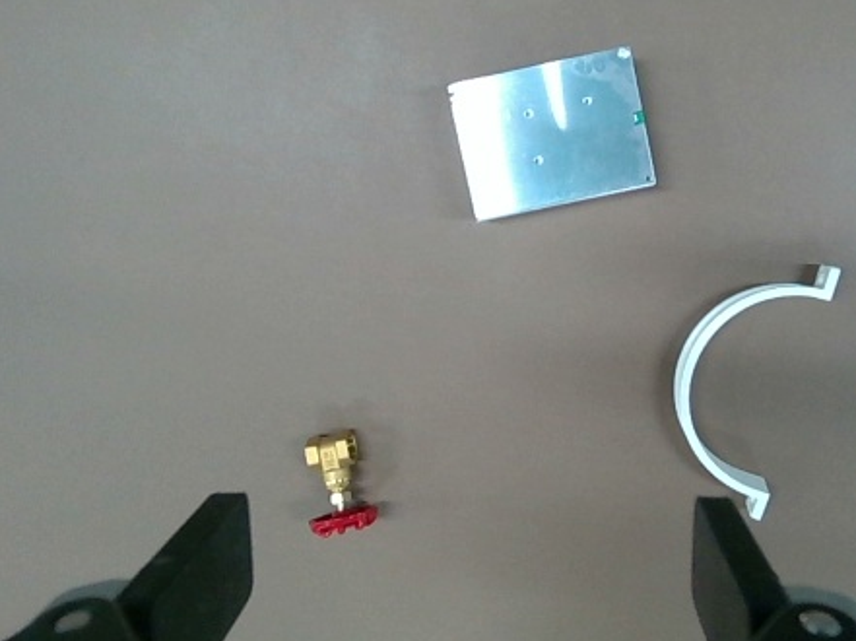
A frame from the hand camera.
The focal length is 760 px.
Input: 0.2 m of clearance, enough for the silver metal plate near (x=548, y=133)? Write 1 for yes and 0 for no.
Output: 1
